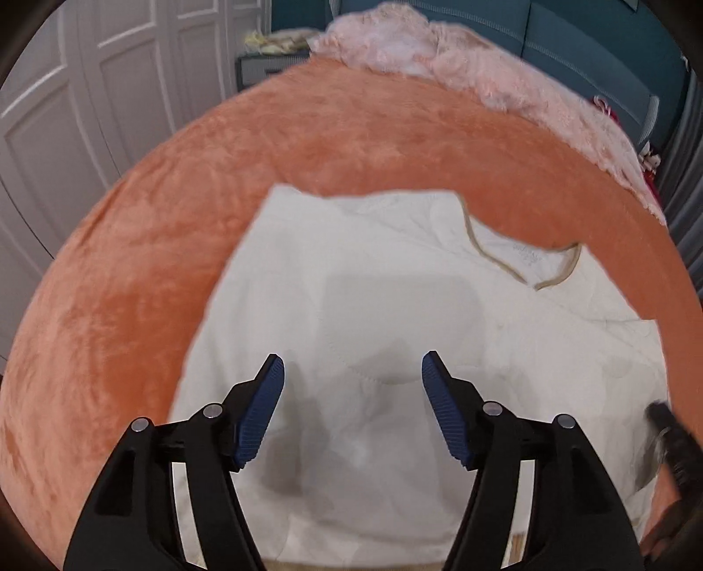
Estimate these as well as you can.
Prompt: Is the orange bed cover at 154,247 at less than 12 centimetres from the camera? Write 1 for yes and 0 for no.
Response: 0

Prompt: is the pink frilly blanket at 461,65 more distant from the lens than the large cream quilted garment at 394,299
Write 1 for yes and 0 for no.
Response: 1

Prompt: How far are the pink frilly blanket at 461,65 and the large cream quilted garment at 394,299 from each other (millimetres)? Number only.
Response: 930

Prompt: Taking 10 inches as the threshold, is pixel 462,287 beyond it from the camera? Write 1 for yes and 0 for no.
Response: 0

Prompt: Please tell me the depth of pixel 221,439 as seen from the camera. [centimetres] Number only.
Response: 6.1

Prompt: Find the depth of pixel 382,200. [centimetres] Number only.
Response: 24.2

